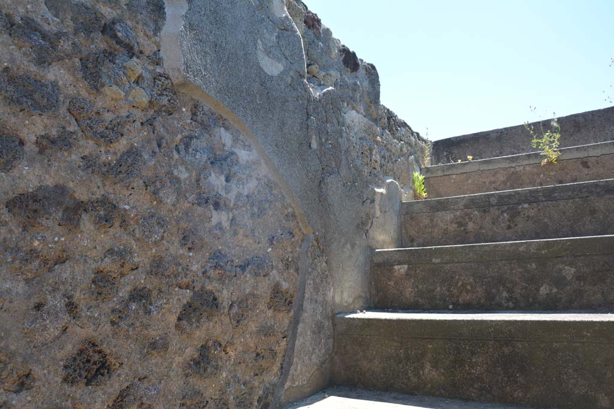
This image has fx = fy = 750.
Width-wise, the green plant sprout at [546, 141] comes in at 0.5 feet.
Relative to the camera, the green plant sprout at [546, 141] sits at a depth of 13.1 feet.
